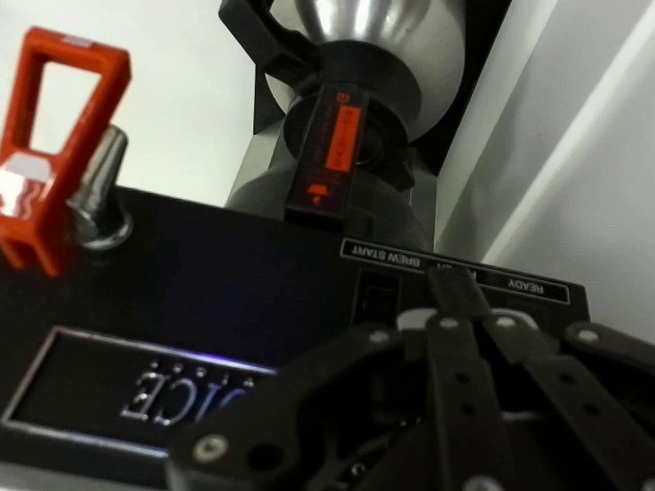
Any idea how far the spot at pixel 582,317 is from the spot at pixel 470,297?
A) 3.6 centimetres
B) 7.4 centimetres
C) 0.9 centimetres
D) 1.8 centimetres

B)

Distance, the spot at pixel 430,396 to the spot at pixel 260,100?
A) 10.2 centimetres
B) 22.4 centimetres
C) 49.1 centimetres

C)

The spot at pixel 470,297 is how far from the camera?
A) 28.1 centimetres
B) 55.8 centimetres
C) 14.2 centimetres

C)

